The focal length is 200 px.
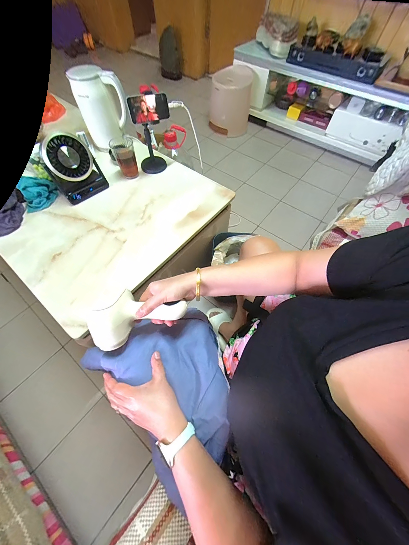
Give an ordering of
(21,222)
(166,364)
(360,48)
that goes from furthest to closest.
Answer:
(360,48), (21,222), (166,364)

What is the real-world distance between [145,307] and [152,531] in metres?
0.46

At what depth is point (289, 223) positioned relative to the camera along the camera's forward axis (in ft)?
5.46

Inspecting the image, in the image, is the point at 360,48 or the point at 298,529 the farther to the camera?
the point at 360,48

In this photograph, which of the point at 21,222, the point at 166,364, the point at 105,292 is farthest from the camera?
the point at 21,222

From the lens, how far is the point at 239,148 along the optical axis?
193.9 cm

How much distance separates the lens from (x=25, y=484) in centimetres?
55.3

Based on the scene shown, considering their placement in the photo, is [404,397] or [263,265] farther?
[263,265]

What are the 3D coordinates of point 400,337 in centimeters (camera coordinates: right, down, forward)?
(18.5, 6.2, 19.0)

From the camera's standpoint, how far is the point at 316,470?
0.18 metres

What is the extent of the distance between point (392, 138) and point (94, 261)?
6.748 ft

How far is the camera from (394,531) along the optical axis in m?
0.13

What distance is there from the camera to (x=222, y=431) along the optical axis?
35.9 cm

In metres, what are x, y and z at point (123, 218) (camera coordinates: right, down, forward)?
(-0.293, -0.196, 0.734)

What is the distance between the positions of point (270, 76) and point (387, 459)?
219.7cm

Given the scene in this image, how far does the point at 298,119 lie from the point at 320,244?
1.56m

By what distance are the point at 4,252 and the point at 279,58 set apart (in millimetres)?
2068

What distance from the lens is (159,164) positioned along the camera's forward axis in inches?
35.26

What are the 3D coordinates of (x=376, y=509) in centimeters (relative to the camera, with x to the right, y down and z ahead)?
(12.2, 16.8, 14.3)

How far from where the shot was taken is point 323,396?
215 mm

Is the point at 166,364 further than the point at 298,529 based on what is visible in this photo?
Yes

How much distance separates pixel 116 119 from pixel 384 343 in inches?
45.00

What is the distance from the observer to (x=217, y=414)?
0.36 m
